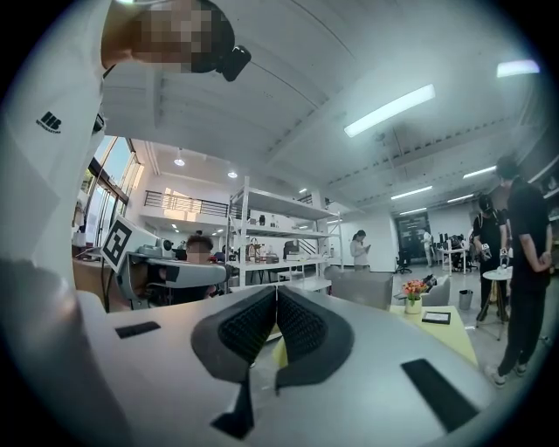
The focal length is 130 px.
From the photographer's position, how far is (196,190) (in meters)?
6.878

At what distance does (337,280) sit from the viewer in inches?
29.93

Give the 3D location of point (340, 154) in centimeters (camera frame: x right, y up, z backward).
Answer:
(125.6, 133.1, -232.8)

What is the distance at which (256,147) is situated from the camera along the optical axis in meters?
2.234

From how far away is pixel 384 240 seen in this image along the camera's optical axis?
4597mm

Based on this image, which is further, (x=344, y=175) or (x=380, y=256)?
(x=380, y=256)

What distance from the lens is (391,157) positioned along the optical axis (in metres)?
2.089

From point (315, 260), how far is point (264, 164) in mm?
1980

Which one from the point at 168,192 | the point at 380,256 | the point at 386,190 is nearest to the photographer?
the point at 386,190

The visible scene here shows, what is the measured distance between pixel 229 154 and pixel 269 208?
122.1cm

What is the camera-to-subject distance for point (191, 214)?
662.9 cm

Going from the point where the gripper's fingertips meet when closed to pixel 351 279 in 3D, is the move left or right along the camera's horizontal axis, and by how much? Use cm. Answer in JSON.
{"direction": "right", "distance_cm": 44.8}

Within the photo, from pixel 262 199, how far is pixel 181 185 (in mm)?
7338

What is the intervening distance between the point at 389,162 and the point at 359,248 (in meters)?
1.988

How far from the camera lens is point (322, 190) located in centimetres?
329.7

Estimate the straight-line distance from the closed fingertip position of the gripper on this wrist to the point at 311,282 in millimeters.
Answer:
2276

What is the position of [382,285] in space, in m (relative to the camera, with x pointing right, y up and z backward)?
(0.544, -0.338, -0.537)

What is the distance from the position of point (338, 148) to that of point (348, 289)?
241.9 centimetres

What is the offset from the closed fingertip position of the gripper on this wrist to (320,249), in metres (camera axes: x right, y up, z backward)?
(0.961, -0.566, -2.667)

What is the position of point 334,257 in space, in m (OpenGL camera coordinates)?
(1.019, -0.665, -2.216)

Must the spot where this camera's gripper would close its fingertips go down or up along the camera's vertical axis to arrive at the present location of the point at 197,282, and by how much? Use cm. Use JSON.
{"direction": "down", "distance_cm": 2.4}

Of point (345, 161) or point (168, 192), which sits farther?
point (168, 192)

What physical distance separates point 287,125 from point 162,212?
7521 millimetres

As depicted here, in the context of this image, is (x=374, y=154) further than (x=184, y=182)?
No

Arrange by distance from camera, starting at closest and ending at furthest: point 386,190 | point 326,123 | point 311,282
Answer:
point 326,123, point 311,282, point 386,190

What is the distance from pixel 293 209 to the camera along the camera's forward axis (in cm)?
219.8

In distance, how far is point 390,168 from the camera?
2.186 meters
